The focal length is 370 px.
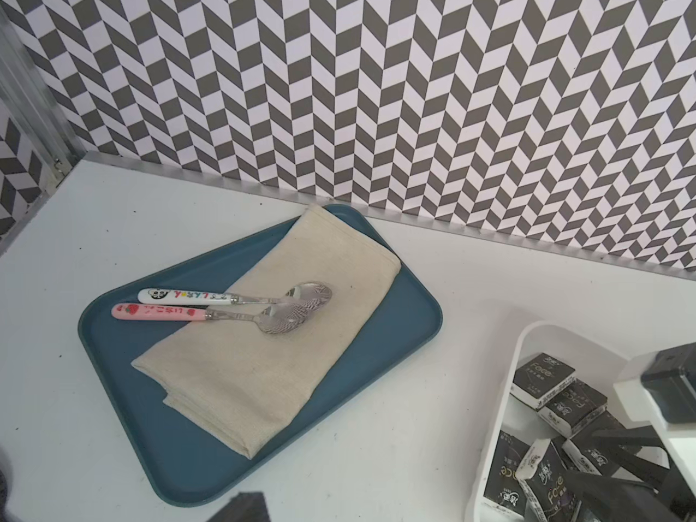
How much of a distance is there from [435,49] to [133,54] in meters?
0.321

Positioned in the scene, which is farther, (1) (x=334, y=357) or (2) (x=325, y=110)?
(2) (x=325, y=110)

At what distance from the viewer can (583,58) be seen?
35.1 centimetres

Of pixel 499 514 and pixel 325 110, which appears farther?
pixel 325 110

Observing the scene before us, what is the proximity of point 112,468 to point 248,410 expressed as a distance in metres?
0.113

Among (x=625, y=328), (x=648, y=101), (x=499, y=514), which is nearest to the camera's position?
(x=499, y=514)

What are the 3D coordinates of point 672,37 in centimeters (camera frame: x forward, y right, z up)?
(32.2, 31.9, 20.7)

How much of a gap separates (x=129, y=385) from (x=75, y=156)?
1.063 feet

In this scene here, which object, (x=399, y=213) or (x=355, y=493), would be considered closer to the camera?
(x=355, y=493)

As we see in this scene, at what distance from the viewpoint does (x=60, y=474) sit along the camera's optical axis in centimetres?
33.6

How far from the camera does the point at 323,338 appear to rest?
0.405 meters

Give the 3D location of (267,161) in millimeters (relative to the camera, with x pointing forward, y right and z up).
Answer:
(506, -98, 119)

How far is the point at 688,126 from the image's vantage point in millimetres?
376

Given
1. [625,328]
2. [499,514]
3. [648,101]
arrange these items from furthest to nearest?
[625,328] → [648,101] → [499,514]

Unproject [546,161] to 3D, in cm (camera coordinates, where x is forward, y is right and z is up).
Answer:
(44.0, 25.7, 11.9)

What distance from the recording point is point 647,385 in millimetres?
175

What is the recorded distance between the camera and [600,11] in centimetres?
32.0

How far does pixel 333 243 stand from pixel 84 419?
283 mm

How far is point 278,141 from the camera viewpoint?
48.2 cm

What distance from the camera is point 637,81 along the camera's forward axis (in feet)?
1.163

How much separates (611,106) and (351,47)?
11.54 inches

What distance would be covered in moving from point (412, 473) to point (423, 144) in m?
0.349

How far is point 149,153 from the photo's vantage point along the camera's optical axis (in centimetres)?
53.1
